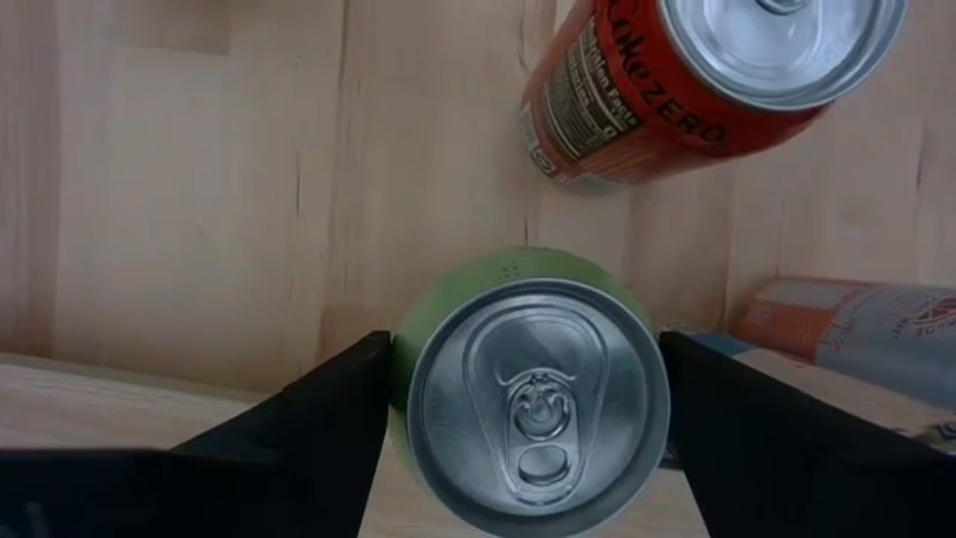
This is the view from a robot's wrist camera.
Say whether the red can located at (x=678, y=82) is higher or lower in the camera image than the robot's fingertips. Higher.
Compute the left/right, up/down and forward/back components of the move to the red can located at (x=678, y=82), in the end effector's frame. 31 mm right, 58 mm up, 12 mm forward.
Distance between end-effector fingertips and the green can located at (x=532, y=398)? 12 mm.
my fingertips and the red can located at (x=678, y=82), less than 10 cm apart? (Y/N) Y.
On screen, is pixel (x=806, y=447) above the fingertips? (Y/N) N.
